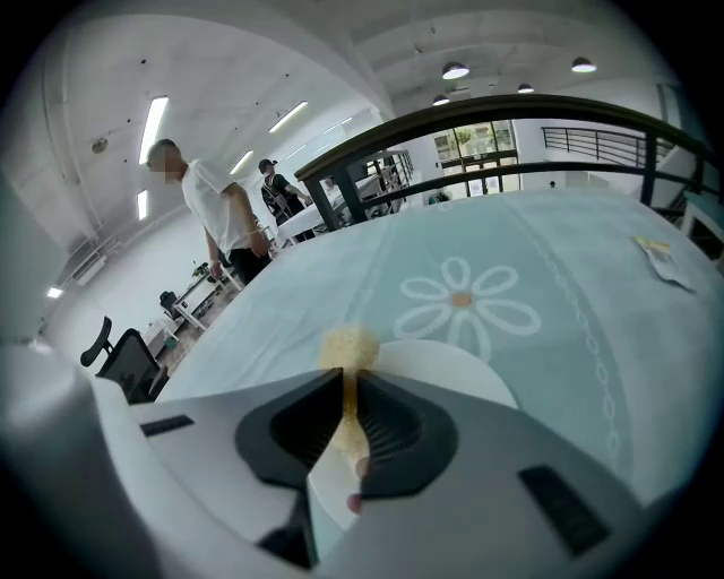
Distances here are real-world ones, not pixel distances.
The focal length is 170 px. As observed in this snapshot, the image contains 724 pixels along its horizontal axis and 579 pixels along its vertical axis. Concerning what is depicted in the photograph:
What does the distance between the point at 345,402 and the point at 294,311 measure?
0.22m

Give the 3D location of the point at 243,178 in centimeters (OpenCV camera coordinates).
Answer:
(-376.0, -378.2, 458.2)

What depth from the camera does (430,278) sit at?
21.7cm

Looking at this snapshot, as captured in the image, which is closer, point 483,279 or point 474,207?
point 483,279

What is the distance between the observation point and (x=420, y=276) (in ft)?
0.75

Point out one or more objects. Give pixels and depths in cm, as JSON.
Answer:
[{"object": "yellow sponge", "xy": [348, 345], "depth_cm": 11.7}]

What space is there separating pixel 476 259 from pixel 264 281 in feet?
1.74

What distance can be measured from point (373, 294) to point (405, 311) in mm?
59

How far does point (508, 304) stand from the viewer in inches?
5.51

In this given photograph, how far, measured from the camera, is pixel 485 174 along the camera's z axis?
0.42 m

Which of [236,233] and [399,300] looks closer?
[399,300]

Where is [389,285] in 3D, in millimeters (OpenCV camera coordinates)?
(49, -6, 241)

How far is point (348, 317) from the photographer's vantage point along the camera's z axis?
227 mm

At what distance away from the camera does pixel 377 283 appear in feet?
0.84

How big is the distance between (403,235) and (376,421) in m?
0.33

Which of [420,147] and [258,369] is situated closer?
[258,369]

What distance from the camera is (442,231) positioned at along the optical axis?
0.29 meters

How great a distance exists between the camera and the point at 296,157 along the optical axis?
4.10 metres
